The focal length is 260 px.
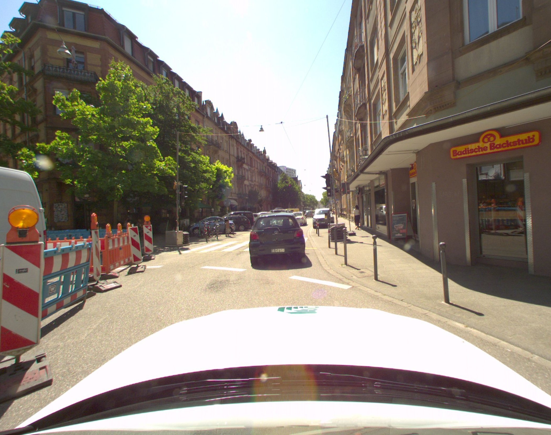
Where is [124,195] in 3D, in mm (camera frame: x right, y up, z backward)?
(-10044, 1439, -17895)

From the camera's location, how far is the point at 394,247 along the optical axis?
837 cm

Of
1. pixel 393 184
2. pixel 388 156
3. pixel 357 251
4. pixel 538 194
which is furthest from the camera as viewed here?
pixel 393 184

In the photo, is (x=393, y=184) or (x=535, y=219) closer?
(x=535, y=219)

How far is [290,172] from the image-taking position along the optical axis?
4928 cm

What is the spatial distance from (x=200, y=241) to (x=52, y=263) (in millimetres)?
13163

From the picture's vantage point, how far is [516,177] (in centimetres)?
492

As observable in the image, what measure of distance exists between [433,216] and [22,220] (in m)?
9.16

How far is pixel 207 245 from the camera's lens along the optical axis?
14.0m

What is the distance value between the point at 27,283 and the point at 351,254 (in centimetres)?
720

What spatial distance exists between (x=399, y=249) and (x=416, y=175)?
99.8 inches

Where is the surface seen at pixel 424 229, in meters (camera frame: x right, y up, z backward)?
(3.96, -0.33, -6.52)

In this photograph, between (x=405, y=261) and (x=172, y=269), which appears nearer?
(x=405, y=261)

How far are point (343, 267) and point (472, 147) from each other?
4.08m

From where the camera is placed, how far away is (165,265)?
8500 millimetres

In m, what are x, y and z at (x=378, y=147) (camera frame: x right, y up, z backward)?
(2.77, 1.85, -6.62)

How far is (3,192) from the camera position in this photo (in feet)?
17.3

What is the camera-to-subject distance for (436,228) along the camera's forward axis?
6278mm

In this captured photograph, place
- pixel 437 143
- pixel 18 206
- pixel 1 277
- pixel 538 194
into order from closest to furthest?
pixel 1 277, pixel 538 194, pixel 18 206, pixel 437 143

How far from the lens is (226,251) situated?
10.9 metres

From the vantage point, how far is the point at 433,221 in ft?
20.8

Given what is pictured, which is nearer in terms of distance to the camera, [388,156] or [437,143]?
[437,143]

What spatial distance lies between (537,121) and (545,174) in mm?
1037
